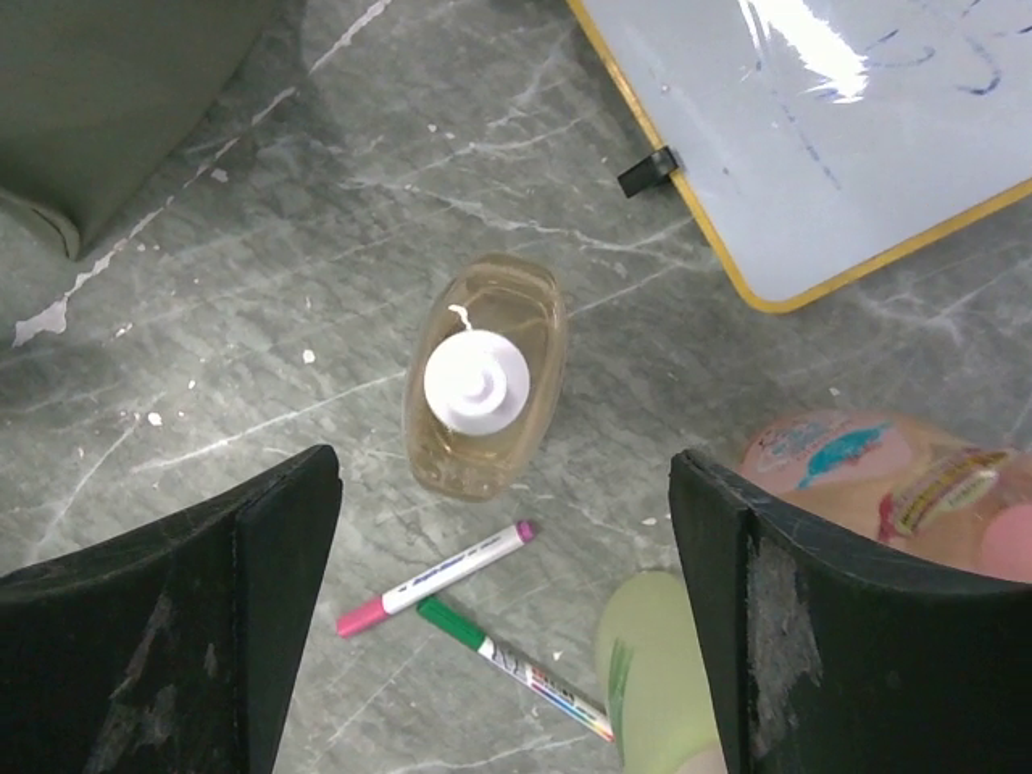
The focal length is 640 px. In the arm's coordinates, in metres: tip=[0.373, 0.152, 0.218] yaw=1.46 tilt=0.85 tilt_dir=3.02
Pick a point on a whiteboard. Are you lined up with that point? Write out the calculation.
Whiteboard: at (840, 133)
Going straight down, the gripper lands at: (517, 429)
Offset right in the image ~ 0.150 m
Offset up in the image ~ 0.128 m
Image right, in the arm's axes = (cos(yaw), sin(yaw)) = (cos(1.46), sin(1.46)) = (0.111, 0.994)
Image up, in the arm's axes = (-sin(yaw), cos(yaw)) = (-0.994, 0.111)
Move = offset right * image right + offset up * image up = 0.150 * (0.111, 0.994) + 0.128 * (-0.994, 0.111) = (-0.111, 0.163) m
Target = tip + move = (0.373, 0.152) + (-0.111, 0.163) = (0.262, 0.315) m
Distance to move = sqrt((-0.111)**2 + 0.163**2) = 0.197 m
Lined up (within 0.02 m)? 0.197 >= 0.02, so no
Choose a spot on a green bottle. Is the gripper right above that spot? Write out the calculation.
Green bottle: at (650, 668)
Going straight down, the gripper lands at: (517, 429)
Offset right in the image ~ 0.057 m
Offset up in the image ~ -0.110 m
Image right, in the arm's axes = (cos(yaw), sin(yaw)) = (cos(1.46), sin(1.46)) = (0.111, 0.994)
Image up, in the arm's axes = (-sin(yaw), cos(yaw)) = (-0.994, 0.111)
Move = offset right * image right + offset up * image up = 0.057 * (0.111, 0.994) + (-0.110) * (-0.994, 0.111) = (0.116, 0.044) m
Target = tip + move = (0.373, 0.152) + (0.116, 0.044) = (0.489, 0.196) m
Distance to move = sqrt(0.116**2 + 0.044**2) = 0.124 m
Lined up (within 0.02 m)? 0.124 >= 0.02, so no
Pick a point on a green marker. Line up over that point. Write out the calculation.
Green marker: at (431, 608)
Going straight down, the gripper lands at: (517, 429)
Offset right in the image ~ -0.049 m
Offset up in the image ~ -0.116 m
Image right, in the arm's axes = (cos(yaw), sin(yaw)) = (cos(1.46), sin(1.46)) = (0.111, 0.994)
Image up, in the arm's axes = (-sin(yaw), cos(yaw)) = (-0.994, 0.111)
Move = offset right * image right + offset up * image up = -0.049 * (0.111, 0.994) + (-0.116) * (-0.994, 0.111) = (0.110, -0.062) m
Target = tip + move = (0.373, 0.152) + (0.110, -0.062) = (0.483, 0.090) m
Distance to move = sqrt(0.110**2 + (-0.062)**2) = 0.126 m
Already lined up (within 0.02 m)? 0.126 >= 0.02, so no
